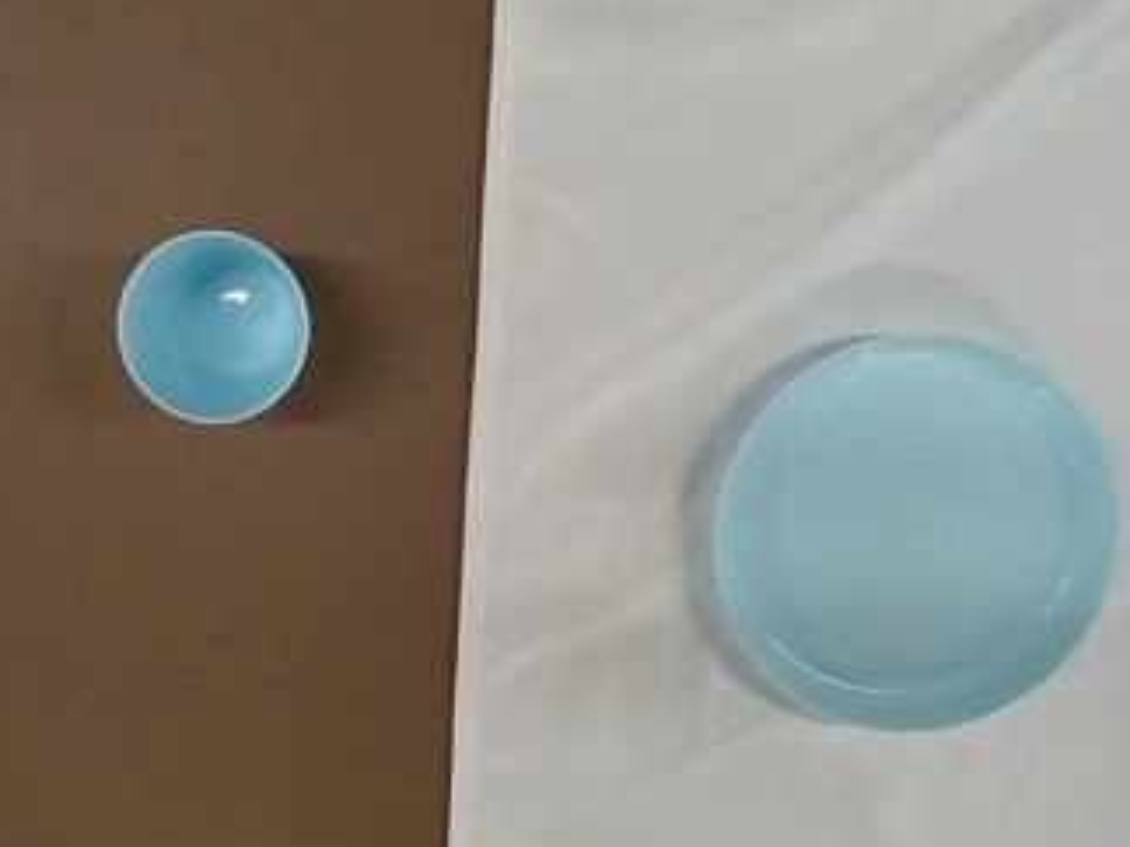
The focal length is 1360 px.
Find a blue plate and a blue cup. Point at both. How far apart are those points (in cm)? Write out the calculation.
Blue plate: pixel (914, 530), depth ≈ 62.8 cm
Blue cup: pixel (211, 323), depth ≈ 61.9 cm
Difference across the image ≈ 33.8 cm
Depth difference = 62.8 - 61.9 = 0.9 cm
Distance = √(difference across the image² + depth difference²) = √(33.8² + 0.9²) = 33.8 cm
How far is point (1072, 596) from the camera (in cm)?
62.9
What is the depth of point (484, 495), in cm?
63.2
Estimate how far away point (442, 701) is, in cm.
64.5
